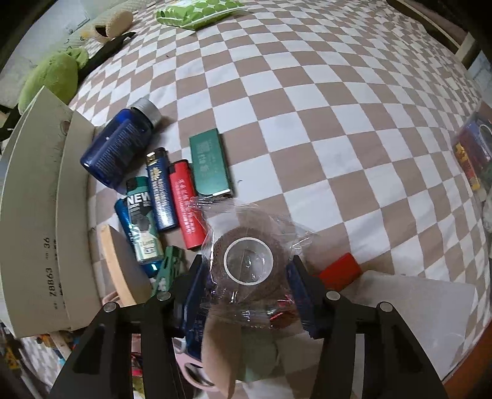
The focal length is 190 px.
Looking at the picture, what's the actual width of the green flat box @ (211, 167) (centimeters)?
about 3.1 cm
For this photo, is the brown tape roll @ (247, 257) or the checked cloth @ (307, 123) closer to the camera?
the brown tape roll
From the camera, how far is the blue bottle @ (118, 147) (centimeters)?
about 13.7 cm
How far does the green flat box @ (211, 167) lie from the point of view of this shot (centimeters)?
about 15.4 cm
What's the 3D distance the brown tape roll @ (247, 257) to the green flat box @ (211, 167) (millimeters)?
about 83 mm
